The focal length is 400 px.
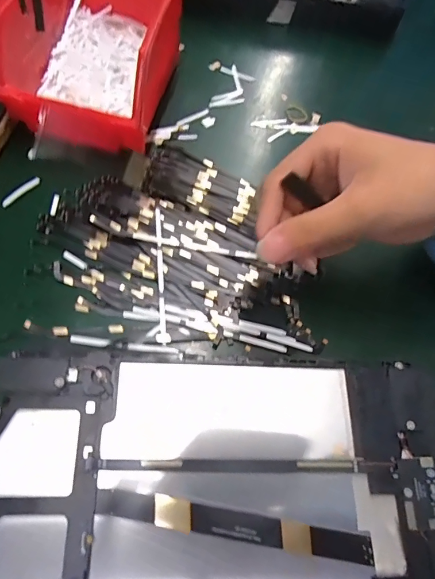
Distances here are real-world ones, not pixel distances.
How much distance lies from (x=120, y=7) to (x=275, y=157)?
0.582ft

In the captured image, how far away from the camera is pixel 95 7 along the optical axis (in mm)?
368

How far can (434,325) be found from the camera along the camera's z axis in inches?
12.06

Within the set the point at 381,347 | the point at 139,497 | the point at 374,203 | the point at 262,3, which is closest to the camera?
the point at 139,497

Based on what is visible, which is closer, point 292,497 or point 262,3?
point 292,497

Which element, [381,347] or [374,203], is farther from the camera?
[381,347]

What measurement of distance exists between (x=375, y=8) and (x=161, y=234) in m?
0.32

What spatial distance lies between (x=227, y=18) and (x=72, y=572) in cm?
47.2

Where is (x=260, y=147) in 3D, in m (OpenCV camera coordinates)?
(0.035, -0.113, 0.348)

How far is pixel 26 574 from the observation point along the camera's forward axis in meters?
0.16

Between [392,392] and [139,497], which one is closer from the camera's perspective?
[139,497]

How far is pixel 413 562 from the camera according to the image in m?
0.18

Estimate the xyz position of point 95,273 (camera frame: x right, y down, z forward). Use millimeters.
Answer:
(-83, -9, 272)

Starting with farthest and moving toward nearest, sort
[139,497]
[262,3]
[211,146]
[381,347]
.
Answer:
[262,3]
[211,146]
[381,347]
[139,497]

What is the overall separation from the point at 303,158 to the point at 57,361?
17.2 cm

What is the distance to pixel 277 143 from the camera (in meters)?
0.35

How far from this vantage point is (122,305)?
0.26 m

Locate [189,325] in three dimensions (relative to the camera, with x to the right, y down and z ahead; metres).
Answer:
(-0.018, 0.025, 0.258)

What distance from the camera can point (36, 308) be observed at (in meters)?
0.26

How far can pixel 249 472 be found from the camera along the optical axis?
7.69 inches

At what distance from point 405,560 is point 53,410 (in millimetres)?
198

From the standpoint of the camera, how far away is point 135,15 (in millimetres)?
366

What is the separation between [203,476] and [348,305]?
19.5 centimetres
